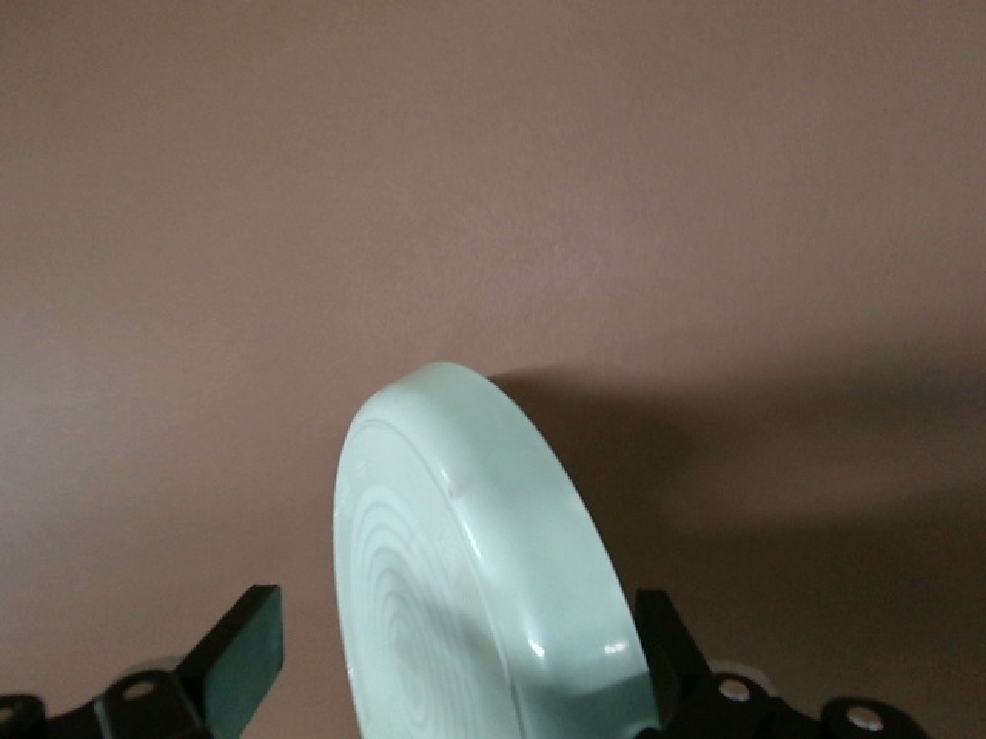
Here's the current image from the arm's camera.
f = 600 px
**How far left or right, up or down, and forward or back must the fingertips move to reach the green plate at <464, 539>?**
0.3 cm to the right; 2.9 cm up; 3.1 cm back.

